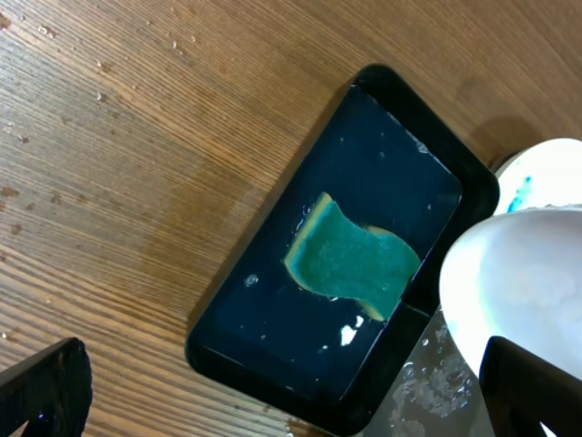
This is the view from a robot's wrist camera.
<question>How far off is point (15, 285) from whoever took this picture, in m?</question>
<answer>about 0.26 m</answer>
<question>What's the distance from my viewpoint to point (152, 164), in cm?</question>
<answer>about 29 cm</answer>
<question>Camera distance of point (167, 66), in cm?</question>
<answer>about 28 cm</answer>
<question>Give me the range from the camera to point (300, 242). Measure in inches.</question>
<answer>about 13 in</answer>
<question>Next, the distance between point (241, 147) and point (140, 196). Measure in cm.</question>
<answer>about 8 cm</answer>
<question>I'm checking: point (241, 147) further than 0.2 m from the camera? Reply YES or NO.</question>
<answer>YES</answer>
